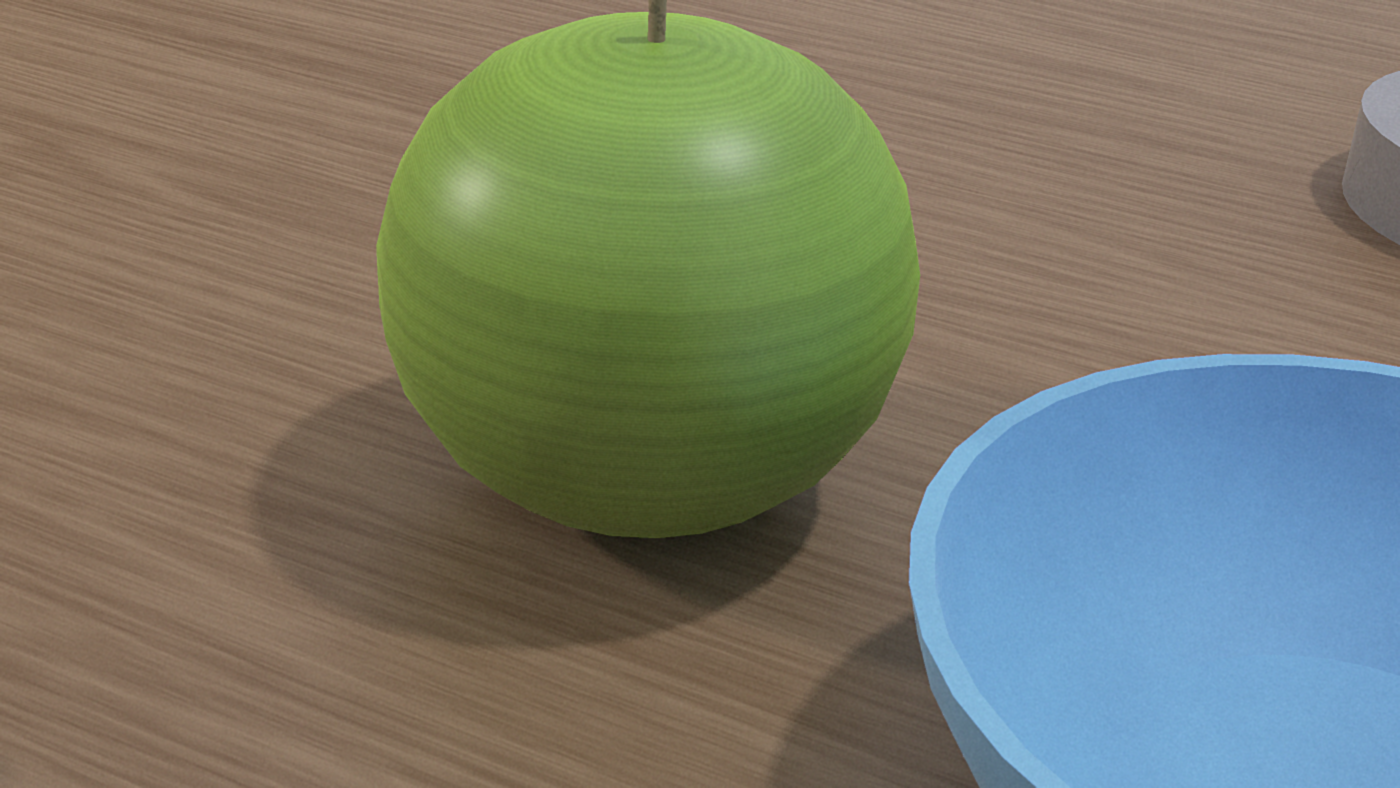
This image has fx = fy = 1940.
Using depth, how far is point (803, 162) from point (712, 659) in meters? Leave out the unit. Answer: 0.070
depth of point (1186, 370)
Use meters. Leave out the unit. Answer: 0.272
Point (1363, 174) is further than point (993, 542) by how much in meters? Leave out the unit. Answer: 0.143
